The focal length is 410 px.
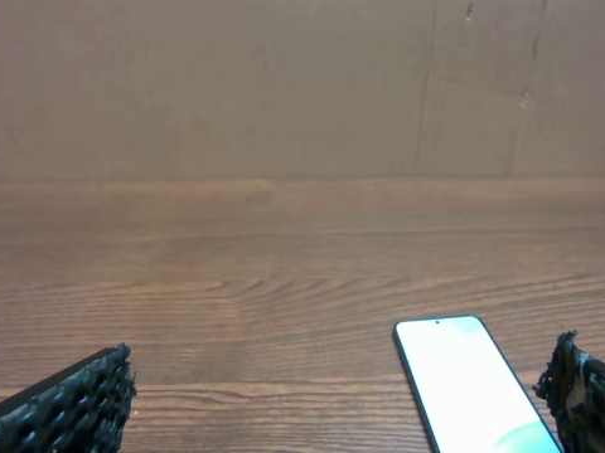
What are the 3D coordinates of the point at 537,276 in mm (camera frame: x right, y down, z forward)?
(236, 50, 396)

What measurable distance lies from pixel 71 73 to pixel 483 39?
1.829 ft

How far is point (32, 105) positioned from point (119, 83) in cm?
13.1

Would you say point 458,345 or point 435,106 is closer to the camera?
point 458,345

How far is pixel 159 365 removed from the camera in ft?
1.03

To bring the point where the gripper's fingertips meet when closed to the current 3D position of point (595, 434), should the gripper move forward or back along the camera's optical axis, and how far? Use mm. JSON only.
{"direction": "back", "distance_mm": 18}

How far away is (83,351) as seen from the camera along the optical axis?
13.09 inches

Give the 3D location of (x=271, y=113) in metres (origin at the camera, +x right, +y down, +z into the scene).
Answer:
(-0.043, -0.160, 0.586)

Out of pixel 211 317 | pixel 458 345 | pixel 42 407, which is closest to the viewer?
pixel 42 407

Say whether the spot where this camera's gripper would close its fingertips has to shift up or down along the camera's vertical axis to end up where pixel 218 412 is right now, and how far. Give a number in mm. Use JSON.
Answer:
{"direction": "down", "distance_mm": 91}

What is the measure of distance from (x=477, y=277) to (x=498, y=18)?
35.8 cm

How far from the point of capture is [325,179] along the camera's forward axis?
614 mm

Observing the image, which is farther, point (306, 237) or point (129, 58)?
point (129, 58)

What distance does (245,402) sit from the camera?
283mm

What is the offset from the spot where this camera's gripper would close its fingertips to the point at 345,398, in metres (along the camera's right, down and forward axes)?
(0.025, 0.086, 0.187)

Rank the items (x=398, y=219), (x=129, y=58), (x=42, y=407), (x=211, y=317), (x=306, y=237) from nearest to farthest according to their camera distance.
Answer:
(x=42, y=407), (x=211, y=317), (x=306, y=237), (x=398, y=219), (x=129, y=58)

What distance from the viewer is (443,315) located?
13.83 inches

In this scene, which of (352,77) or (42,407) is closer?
(42,407)

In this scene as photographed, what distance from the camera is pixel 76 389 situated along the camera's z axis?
76 mm

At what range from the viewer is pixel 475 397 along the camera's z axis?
26.9cm

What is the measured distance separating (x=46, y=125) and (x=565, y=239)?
0.70m

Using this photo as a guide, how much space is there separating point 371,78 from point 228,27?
199 millimetres

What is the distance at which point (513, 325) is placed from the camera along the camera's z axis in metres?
0.34

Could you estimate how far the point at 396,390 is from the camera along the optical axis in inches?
11.24

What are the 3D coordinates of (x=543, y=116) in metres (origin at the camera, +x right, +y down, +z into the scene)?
(0.355, -0.162, 0.578)

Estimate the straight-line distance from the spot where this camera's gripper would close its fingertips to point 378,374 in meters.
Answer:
0.22

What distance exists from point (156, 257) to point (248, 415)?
23.0 centimetres
